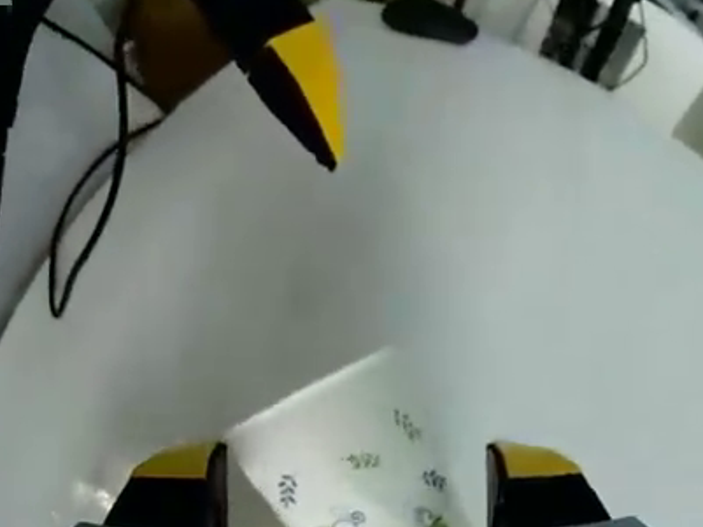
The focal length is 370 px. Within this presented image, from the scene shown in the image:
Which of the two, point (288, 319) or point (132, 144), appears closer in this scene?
point (288, 319)

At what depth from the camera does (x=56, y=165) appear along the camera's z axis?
19.8 cm

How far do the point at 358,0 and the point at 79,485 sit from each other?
50.5 cm

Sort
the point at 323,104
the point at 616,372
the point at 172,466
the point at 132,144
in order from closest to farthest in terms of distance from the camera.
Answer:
the point at 172,466, the point at 323,104, the point at 616,372, the point at 132,144

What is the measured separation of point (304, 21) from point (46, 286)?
0.679ft

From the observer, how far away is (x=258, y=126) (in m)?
0.237

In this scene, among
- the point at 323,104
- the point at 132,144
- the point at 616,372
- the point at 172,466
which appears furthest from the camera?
the point at 132,144

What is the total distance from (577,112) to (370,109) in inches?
7.87

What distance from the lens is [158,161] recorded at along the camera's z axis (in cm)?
22.0

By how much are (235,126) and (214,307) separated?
5.23 inches

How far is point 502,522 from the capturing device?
66 mm

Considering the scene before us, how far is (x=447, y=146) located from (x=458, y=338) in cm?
13.3

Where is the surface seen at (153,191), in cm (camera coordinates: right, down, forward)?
(-12.4, -4.7, 20.8)

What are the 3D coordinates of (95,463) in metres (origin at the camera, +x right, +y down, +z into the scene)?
(-0.125, 0.095, 0.130)

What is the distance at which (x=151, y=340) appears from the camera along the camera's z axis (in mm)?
163

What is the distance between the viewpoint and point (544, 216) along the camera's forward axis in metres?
0.213

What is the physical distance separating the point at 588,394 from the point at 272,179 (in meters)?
0.215

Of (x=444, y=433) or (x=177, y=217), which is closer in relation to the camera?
(x=444, y=433)

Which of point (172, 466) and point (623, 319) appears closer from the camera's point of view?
point (172, 466)

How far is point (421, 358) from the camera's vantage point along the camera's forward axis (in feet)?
0.546

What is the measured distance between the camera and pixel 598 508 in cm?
5.9

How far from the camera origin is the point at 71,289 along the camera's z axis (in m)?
0.173

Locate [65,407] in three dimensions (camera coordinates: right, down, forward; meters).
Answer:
(-0.150, 0.072, 0.141)
